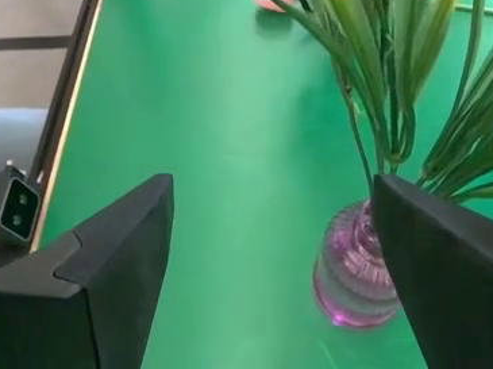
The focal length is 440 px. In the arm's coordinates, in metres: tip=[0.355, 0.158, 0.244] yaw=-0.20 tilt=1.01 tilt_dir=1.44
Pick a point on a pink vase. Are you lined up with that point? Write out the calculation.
Pink vase: at (354, 287)
Spot straight below the gripper: (297, 362)
Error right in the image: about 0.036 m
Error up in the image: about 0.026 m
Image right, in the arm's axes = (cos(yaw), sin(yaw)) = (cos(-0.20), sin(-0.20)) = (0.980, -0.199)
Image up, in the arm's axes = (-sin(yaw), cos(yaw)) = (0.199, 0.980)
Move = error right * image right + error up * image up = 0.036 * (0.980, -0.199) + 0.026 * (0.199, 0.980) = (0.040, 0.018) m
Goal = tip + move = (0.355, 0.158) + (0.040, 0.018) = (0.395, 0.176) m
Length of the move = sqrt(0.040^2 + 0.018^2) = 0.044 m
Lined up (within 0.02 m)? 0.044 >= 0.02, so no
